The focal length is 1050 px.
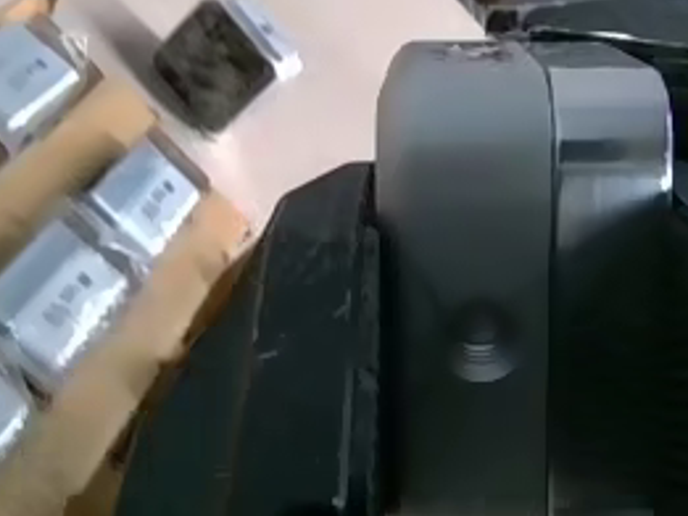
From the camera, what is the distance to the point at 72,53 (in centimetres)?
28.2

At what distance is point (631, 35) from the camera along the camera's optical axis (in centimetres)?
12.5

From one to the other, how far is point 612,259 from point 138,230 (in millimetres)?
187

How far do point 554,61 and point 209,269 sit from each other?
0.202 metres

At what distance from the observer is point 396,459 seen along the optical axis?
0.087 meters

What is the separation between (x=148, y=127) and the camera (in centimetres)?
29.2

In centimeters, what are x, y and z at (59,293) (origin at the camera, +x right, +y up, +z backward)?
(-6.0, -0.7, -22.4)

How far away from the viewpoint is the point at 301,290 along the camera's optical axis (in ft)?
0.249

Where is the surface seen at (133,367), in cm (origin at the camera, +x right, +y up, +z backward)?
(-4.7, -2.4, -24.2)

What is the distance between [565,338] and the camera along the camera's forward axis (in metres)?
0.085

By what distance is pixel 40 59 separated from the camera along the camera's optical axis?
0.270 meters

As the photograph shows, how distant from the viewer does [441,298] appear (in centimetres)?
8.5

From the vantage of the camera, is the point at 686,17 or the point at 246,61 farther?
the point at 246,61

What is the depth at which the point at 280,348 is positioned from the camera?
0.070 m

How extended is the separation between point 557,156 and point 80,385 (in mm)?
164

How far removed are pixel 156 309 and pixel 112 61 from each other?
0.147 metres

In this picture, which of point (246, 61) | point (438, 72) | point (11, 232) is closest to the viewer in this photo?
point (438, 72)

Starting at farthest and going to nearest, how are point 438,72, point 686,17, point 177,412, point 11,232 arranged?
point 11,232 → point 686,17 → point 438,72 → point 177,412

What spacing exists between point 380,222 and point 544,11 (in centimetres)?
5.8

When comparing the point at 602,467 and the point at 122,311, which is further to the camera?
the point at 122,311

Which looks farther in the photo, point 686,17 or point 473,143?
point 686,17

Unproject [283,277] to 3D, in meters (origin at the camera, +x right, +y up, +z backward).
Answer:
(-0.004, -0.001, -0.078)

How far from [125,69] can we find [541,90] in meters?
0.310
